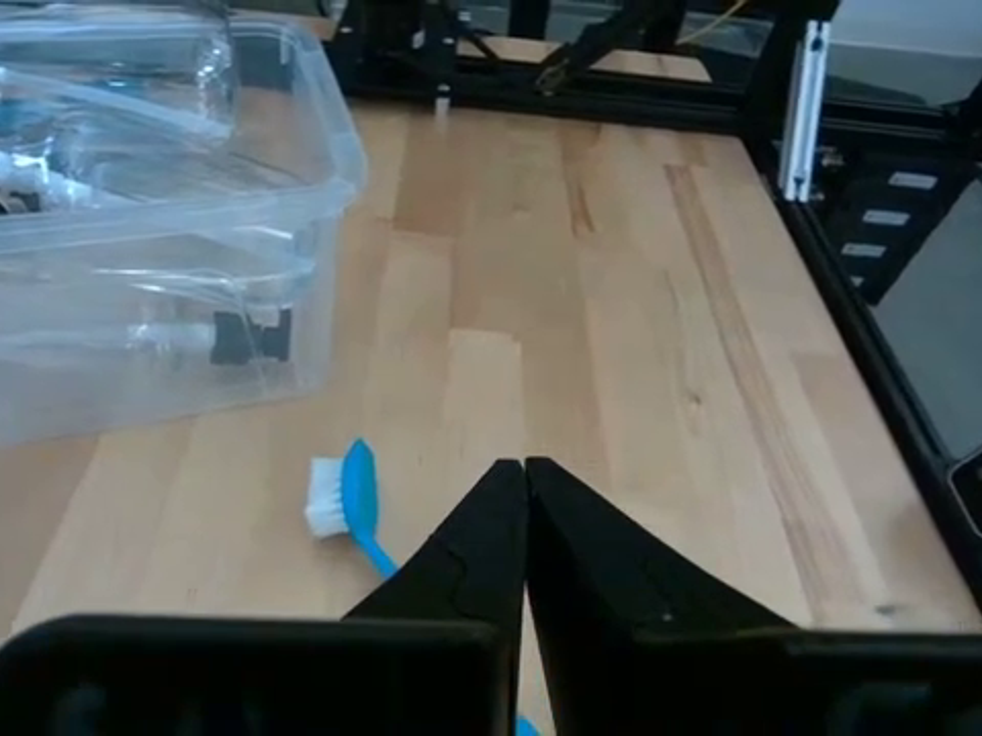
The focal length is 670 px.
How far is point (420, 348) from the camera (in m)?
0.43
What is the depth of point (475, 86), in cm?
64.3
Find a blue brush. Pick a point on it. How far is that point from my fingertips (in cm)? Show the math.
Where the fingertips would meet: pixel (505, 491), depth: about 11.0 cm
Blue brush: pixel (344, 479), depth: about 32.8 cm
Ahead = object depth - fingertip depth = 32.8 - 11.0 = 21.8 cm
Right of the fingertips: about -5.9 cm
Down from the fingertips: about 3.2 cm
Straight-line distance = sqrt(ahead^2 + right^2 + down^2) = sqrt(21.8^2 + (-5.9)^2 + 3.2^2) = 22.8 cm
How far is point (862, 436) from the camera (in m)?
0.42
